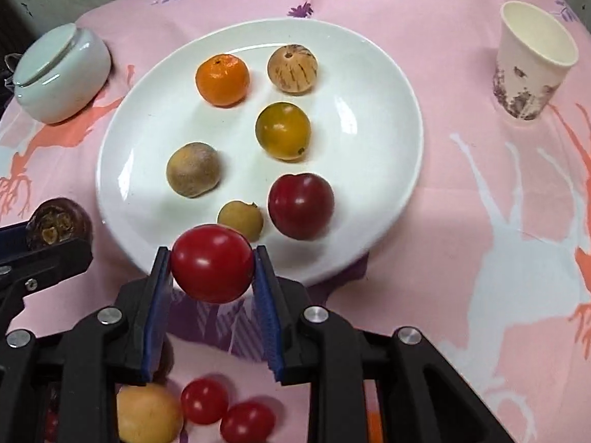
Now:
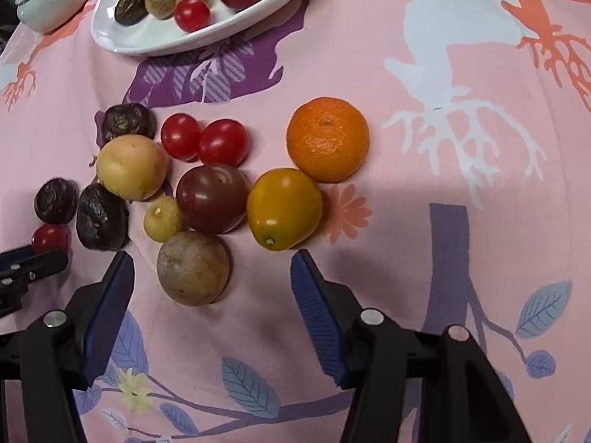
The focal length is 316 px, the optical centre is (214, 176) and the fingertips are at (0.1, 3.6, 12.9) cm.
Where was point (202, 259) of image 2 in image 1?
out of view
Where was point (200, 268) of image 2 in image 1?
out of view
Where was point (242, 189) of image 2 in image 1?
out of view
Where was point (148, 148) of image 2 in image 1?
[167, 413]
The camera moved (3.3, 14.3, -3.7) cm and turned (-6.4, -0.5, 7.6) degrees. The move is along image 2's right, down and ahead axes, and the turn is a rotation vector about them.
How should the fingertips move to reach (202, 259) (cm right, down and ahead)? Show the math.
Same point in image 1: out of view, so can't triangulate
Depth by eye ≈ 15.5 cm
Right of the camera = (x - centre x) × depth / focal length = (202 - 214) × 15.5 / 316 = -0.6 cm
Down from the camera = (y - centre y) × depth / focal length = (259 - 176) × 15.5 / 316 = 4.1 cm
Offset = (right, down, depth) - fingertips = (-0.6, 4.1, 15.5) - (0.1, 3.6, 12.9) = (-0.7, 0.5, 2.6) cm
Between the fingers? no
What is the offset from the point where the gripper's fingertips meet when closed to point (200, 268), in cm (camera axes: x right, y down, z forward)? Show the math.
Same point in image 1: out of view, so can't triangulate
Depth by eye ≈ 15.3 cm
Right of the camera = (x - centre x) × depth / focal length = (200 - 214) × 15.3 / 316 = -0.7 cm
Down from the camera = (y - centre y) × depth / focal length = (268 - 176) × 15.3 / 316 = 4.5 cm
Offset = (right, down, depth) - fingertips = (-0.7, 4.5, 15.3) - (0.1, 3.6, 12.9) = (-0.8, 0.9, 2.4) cm
Between the fingers? no
